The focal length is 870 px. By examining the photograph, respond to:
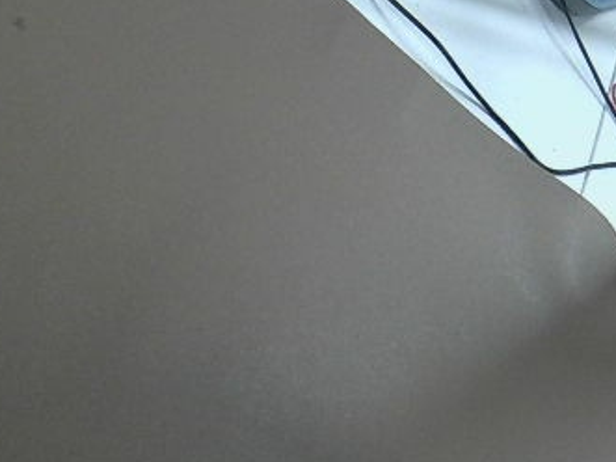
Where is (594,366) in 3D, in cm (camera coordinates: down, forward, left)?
(5.4, 33.9, -11.4)

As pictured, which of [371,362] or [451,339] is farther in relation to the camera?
[451,339]

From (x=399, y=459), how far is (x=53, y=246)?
0.403 ft

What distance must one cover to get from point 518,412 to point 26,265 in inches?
6.94

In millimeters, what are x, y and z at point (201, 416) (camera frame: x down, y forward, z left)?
(51, 238, 29)

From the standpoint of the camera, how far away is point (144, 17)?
0.967ft

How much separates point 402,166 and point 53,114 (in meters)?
0.133

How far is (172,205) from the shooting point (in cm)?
26.6

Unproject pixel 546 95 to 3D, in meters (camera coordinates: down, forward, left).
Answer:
(-0.095, 0.613, -0.168)

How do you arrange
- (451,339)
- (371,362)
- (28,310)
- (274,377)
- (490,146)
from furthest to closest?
1. (490,146)
2. (451,339)
3. (371,362)
4. (274,377)
5. (28,310)

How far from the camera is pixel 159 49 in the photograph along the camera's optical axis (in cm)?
29.2

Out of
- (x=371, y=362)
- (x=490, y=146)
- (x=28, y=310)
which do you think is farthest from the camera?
(x=490, y=146)

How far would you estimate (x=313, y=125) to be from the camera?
12.42 inches

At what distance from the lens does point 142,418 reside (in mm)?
229

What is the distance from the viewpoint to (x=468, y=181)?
348 mm

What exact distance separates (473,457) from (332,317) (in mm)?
68

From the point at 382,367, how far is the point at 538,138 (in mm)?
348

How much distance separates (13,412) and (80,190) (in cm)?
6.9

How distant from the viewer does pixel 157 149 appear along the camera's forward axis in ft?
0.896

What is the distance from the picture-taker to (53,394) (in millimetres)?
220

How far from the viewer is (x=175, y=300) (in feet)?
0.826

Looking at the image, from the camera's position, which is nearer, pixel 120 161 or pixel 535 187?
pixel 120 161
